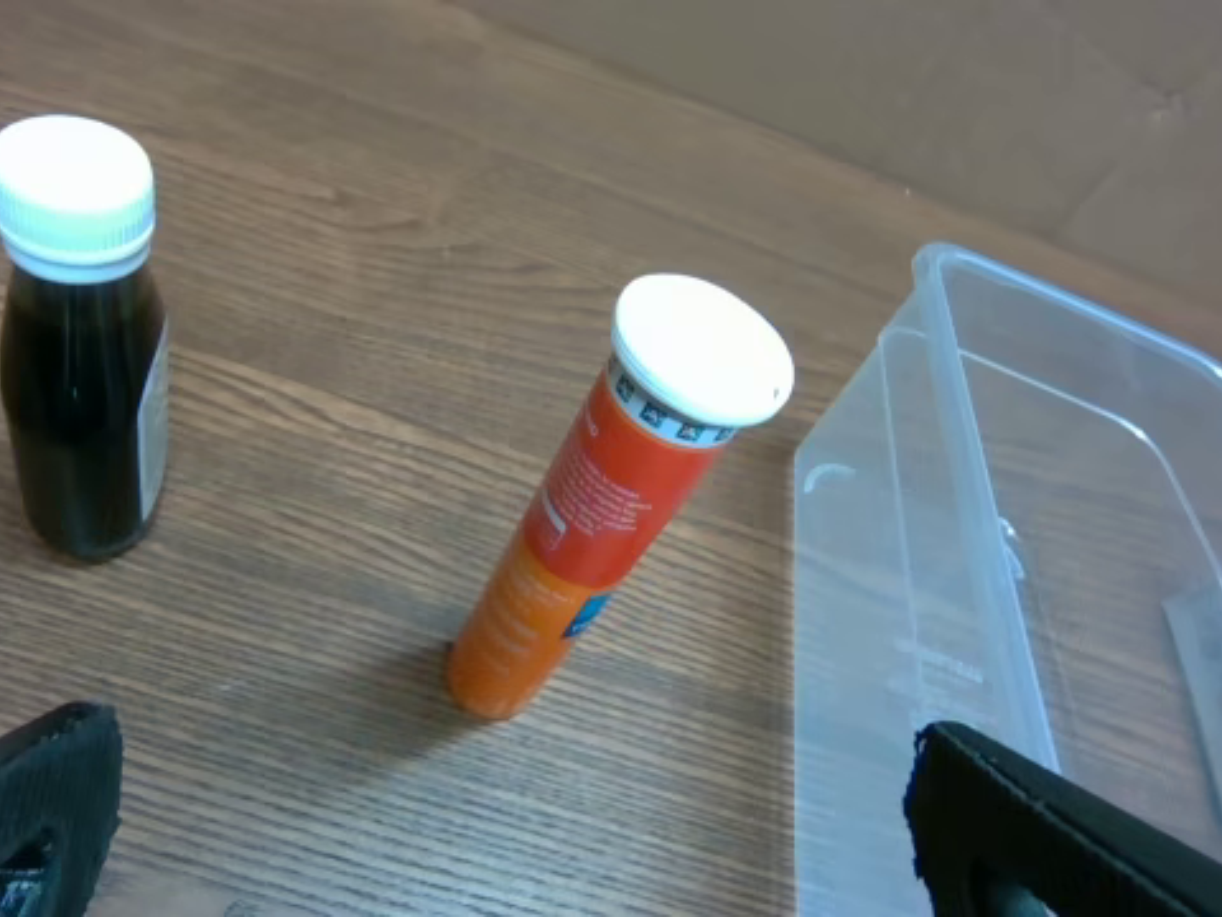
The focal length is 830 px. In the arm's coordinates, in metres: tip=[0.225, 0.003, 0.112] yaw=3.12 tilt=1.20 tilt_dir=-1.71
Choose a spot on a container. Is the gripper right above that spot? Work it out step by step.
Container: pixel (1050, 469)
Where the gripper would land: below the image
Error right in the image ≈ 0.262 m
Error up in the image ≈ 0.187 m
Image right, in the arm's axes = (cos(yaw), sin(yaw)) = (cos(3.12), sin(3.12)) = (-1.000, 0.022)
Image up, in the arm's axes = (-sin(yaw), cos(yaw)) = (-0.022, -1.000)
Move = error right * image right + error up * image up = 0.262 * (-1.000, 0.022) + 0.187 * (-0.022, -1.000) = (-0.266, -0.181) m
New position = tip + move = (0.225, 0.003) + (-0.266, -0.181) = (-0.041, -0.178) m
Length of the move = sqrt((-0.266)^2 + (-0.181)^2) = 0.322 m
Lined up (within 0.02 m)? 0.322 >= 0.02, so no
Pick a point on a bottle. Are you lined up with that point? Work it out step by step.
Bottle: pixel (70, 169)
Where the gripper would land: below the image
Error right in the image ≈ -0.085 m
Error up in the image ≈ 0.108 m
Image right, in the arm's axes = (cos(yaw), sin(yaw)) = (cos(3.12), sin(3.12)) = (-1.000, 0.022)
Image up, in the arm's axes = (-sin(yaw), cos(yaw)) = (-0.022, -1.000)
Move = error right * image right + error up * image up = -0.085 * (-1.000, 0.022) + 0.108 * (-0.022, -1.000) = (0.083, -0.110) m
New position = tip + move = (0.225, 0.003) + (0.083, -0.110) = (0.308, -0.107) m
Length of the move = sqrt(0.083^2 + (-0.110)^2) = 0.138 m
Lined up (within 0.02 m)? 0.138 >= 0.02, so no
